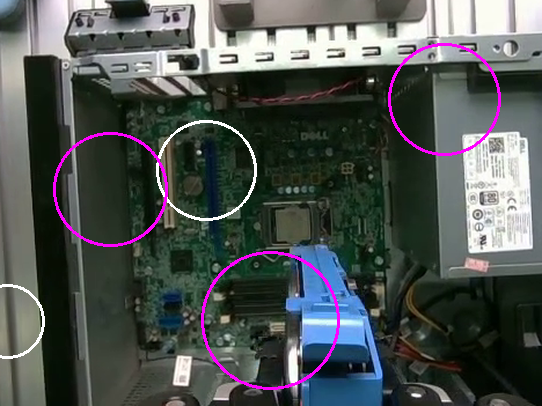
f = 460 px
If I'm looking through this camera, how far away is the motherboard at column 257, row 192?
443 millimetres
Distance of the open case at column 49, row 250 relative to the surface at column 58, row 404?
99 millimetres
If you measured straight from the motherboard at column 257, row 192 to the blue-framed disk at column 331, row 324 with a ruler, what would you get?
320 millimetres
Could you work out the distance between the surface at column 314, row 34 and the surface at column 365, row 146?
124 millimetres
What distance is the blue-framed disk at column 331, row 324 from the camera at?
128 millimetres
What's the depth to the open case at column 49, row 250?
295 millimetres
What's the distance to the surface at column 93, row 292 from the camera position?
326 millimetres
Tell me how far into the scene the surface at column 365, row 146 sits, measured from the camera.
435 millimetres
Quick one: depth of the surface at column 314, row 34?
447 millimetres
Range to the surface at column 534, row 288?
320 millimetres
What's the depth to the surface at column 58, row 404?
300 millimetres
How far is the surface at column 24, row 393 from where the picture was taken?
486 millimetres
